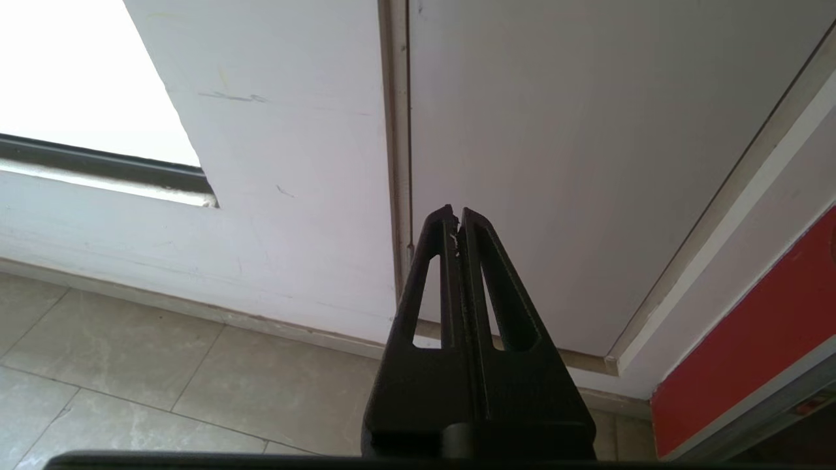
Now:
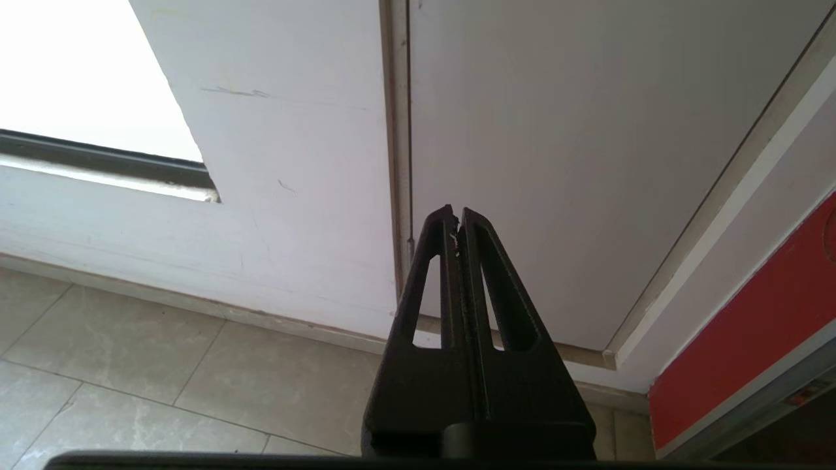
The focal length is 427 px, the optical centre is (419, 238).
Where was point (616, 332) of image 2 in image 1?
[618, 338]
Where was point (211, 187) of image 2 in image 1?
[209, 191]
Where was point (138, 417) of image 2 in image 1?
[136, 423]
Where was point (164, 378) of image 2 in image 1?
[162, 384]
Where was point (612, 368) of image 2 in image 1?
[614, 374]
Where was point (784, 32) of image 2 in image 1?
[790, 37]
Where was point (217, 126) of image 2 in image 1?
[214, 131]
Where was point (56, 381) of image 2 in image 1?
[53, 387]
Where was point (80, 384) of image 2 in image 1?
[77, 389]
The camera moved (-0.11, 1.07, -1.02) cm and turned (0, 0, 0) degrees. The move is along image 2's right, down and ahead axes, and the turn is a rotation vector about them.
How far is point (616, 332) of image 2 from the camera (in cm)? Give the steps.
In image 1: (618, 338)
Lens distortion: small
Corrected for the turn = (618, 338) rotated by (0, 0, 0) degrees = (618, 338)
Disparity in y = 338 - 332 = 6 px, too small to triangulate
Depth ~ 99.7 cm
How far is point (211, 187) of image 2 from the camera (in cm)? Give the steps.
In image 1: (209, 191)
Lens distortion: small
Corrected for the turn = (209, 191) rotated by (0, 0, 0) degrees = (209, 191)
Disparity in y = 191 - 187 = 4 px, too small to triangulate
Depth ~ 95.4 cm
